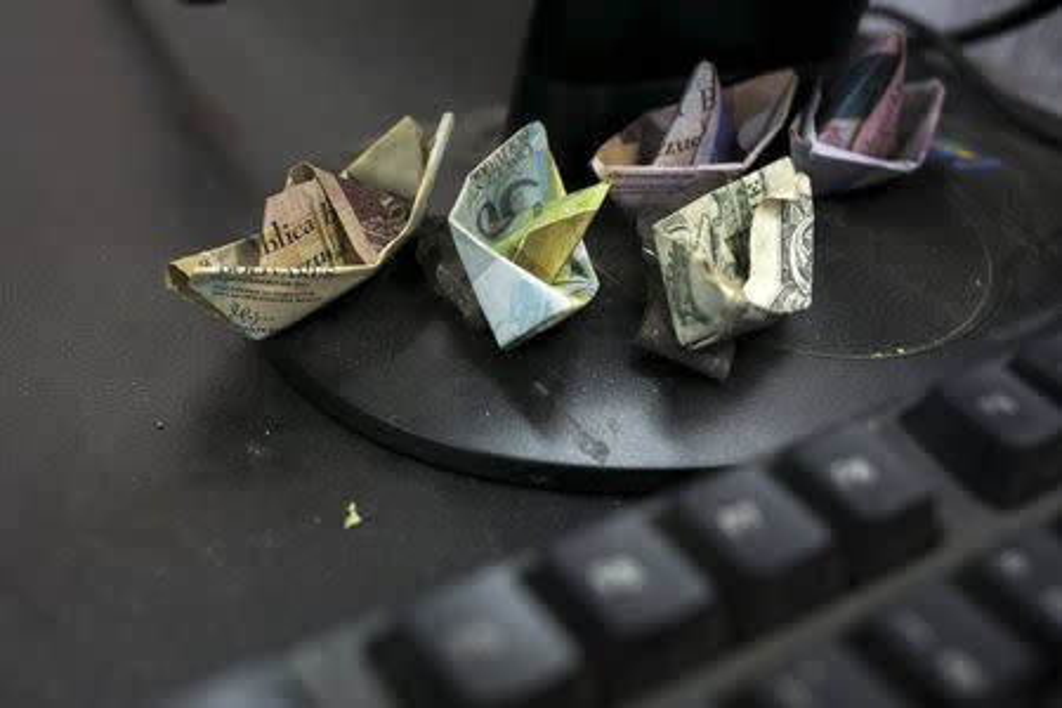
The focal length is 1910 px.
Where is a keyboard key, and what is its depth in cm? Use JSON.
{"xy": [633, 600], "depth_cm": 19.7}
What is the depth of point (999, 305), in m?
0.279
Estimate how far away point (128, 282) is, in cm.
28.7
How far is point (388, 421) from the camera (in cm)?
25.5
